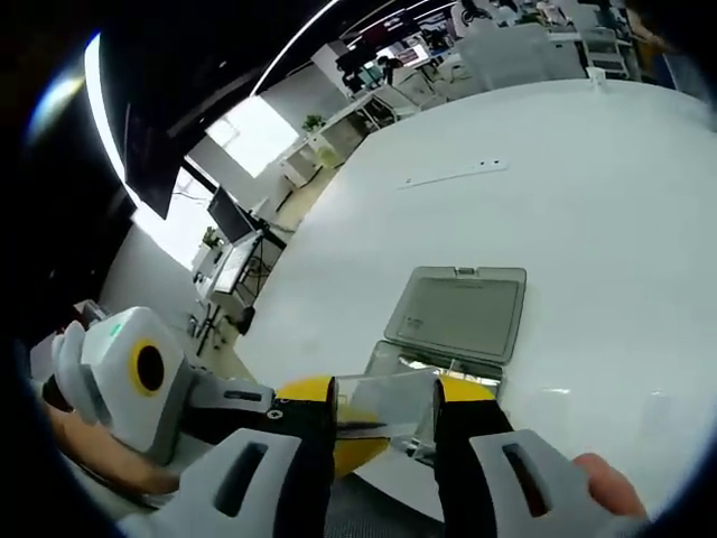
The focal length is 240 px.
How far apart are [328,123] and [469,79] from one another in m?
2.635

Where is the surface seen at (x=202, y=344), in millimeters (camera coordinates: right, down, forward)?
(-3078, 1271, 3158)

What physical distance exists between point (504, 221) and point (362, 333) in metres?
0.295

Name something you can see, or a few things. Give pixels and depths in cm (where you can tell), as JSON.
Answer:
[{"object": "white table", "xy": [583, 189]}, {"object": "grey guide fixture", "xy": [459, 311], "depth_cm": 28.0}, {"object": "thin strip", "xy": [453, 174], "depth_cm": 48.0}, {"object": "clear divider plate", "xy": [387, 406]}]

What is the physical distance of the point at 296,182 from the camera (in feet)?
14.905

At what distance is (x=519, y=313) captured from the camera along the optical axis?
0.729 ft

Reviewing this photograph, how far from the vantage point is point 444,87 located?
168.9 centimetres

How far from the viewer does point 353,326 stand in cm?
40.2

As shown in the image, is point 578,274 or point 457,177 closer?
point 578,274

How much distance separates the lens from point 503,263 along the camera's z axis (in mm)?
295

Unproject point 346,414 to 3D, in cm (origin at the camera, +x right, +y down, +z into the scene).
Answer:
(-1.7, 7.9, 11.3)

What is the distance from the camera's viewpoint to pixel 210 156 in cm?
339.9

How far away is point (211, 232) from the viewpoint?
2.422 m

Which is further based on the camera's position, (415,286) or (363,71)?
(363,71)

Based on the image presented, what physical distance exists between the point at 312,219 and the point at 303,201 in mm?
3460

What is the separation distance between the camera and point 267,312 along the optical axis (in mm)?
647

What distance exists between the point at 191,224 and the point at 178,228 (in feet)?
0.836

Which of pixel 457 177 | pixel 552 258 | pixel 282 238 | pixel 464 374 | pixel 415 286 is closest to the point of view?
pixel 464 374
